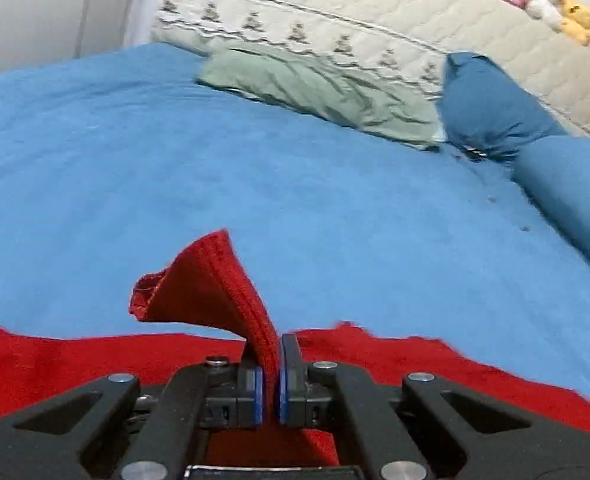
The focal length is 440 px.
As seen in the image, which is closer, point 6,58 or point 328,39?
point 6,58

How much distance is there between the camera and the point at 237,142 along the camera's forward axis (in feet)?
2.150

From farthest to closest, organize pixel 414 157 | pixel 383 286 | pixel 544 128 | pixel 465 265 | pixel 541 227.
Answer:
pixel 544 128, pixel 414 157, pixel 541 227, pixel 465 265, pixel 383 286

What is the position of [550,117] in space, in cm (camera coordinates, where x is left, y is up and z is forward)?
(-83.6, 39.9, 121.6)

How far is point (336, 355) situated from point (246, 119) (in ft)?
1.994

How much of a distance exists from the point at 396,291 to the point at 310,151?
38.5 cm

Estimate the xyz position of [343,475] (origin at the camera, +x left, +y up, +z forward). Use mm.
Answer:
(-8, -37, 61)

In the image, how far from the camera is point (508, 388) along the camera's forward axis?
30.0 cm

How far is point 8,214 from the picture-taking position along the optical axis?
0.306 metres

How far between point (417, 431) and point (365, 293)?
29.7 centimetres

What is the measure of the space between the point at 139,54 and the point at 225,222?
33.45 inches

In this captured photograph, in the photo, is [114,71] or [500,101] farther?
[500,101]

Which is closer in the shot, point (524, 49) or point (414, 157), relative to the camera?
point (414, 157)

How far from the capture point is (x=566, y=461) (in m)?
0.056

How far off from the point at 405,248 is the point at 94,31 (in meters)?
1.233

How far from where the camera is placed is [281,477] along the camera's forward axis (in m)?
0.060

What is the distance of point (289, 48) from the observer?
1300mm

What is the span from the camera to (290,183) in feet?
1.860

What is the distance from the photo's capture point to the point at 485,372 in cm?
31.3

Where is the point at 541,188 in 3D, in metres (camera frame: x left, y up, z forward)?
(-0.565, 0.117, 0.885)

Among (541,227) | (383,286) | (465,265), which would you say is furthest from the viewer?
(541,227)

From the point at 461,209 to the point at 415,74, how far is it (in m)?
0.790

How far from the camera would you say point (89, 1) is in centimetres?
107.6
